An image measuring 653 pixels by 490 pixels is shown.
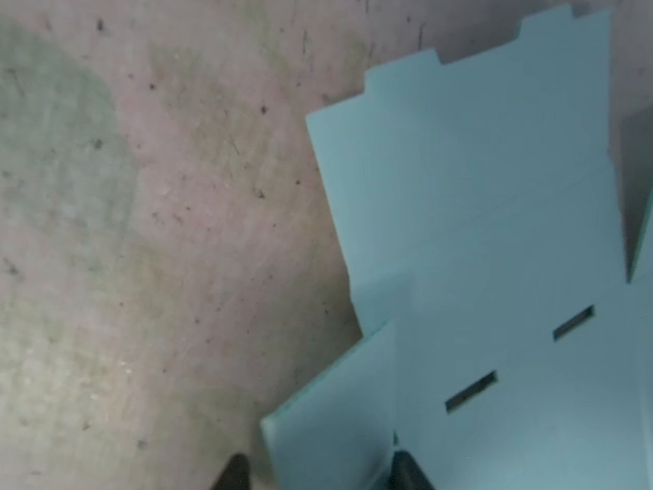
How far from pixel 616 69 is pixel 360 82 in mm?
86

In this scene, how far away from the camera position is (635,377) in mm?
131

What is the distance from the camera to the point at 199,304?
0.089 meters

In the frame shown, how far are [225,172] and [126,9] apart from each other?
3.8 centimetres

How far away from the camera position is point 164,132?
8.4 centimetres

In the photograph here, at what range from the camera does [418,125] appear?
0.085 meters

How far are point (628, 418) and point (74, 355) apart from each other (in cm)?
18.6

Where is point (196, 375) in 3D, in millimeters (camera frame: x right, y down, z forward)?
(-35, 33, 91)

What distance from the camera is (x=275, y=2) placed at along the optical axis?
0.088 metres

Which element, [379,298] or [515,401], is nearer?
[379,298]

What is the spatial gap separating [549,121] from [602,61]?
27 mm

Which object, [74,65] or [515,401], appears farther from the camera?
[515,401]

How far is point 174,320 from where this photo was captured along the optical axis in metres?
0.088

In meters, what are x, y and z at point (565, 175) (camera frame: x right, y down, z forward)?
(0.071, -0.019, 0.108)

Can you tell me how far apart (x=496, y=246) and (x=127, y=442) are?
4.42 inches

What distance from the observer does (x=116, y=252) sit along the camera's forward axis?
0.272 ft

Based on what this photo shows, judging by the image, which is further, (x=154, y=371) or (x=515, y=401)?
(x=515, y=401)

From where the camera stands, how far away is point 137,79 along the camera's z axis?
81mm

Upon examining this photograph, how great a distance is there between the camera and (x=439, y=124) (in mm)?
87

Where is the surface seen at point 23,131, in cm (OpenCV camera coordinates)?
(-6.6, -2.3, 7.6)

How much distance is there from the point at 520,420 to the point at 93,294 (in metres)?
0.130
